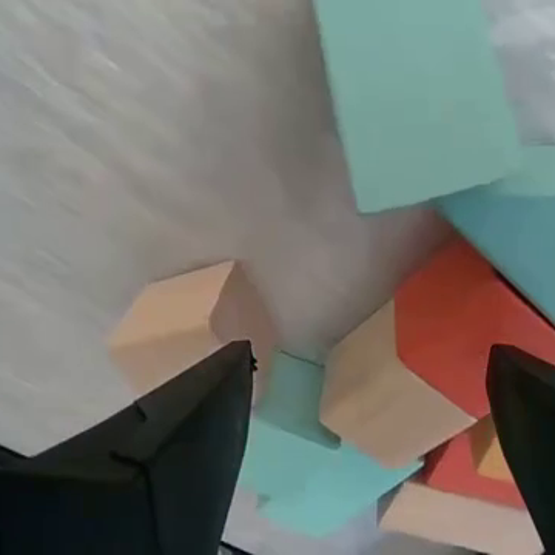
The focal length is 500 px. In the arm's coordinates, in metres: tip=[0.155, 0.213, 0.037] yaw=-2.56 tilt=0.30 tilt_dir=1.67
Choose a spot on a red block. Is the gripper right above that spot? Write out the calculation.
Red block: pixel (469, 322)
Going straight down, the gripper lands at: (385, 258)
Gap right in the image ≈ 0.020 m
Gap up in the image ≈ 0.005 m (as if seen from straight overhead; perspective puts the point's pixel below the landing spot)
Image right, in the arm's axes = (cos(yaw), sin(yaw)) = (cos(-2.56), sin(-2.56)) = (-0.836, -0.549)
Image up, in the arm's axes = (-sin(yaw), cos(yaw)) = (0.549, -0.836)
Move = gap right · image right + gap up · image up = 0.020 · (-0.836, -0.549) + 0.005 · (0.549, -0.836) = (-0.014, -0.015) m
Target = tip + move = (0.155, 0.213) + (-0.014, -0.015) = (0.141, 0.198) m
Length of the move = √((-0.014)² + (-0.015)²) = 0.021 m
Lined up (within 0.02 m)? 0.021 ≥ 0.02, so no
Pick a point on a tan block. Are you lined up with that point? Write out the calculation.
Tan block: pixel (380, 396)
Going straight down, the gripper lands at: (385, 258)
Gap right in the image ≈ 0.001 m
Gap up in the image ≈ -0.020 m
Image right, in the arm's axes = (cos(yaw), sin(yaw)) = (cos(-2.56), sin(-2.56)) = (-0.836, -0.549)
Image up, in the arm's axes = (-sin(yaw), cos(yaw)) = (0.549, -0.836)
Move = gap right · image right + gap up · image up = 0.001 · (-0.836, -0.549) + (-0.020) · (0.549, -0.836) = (-0.012, 0.016) m
Target = tip + move = (0.155, 0.213) + (-0.012, 0.016) = (0.143, 0.229) m
Length of the move = √((-0.012)² + 0.016²) = 0.02000 m
Lined up (within 0.02 m)? 0.02000 ≥ 0.02, so no
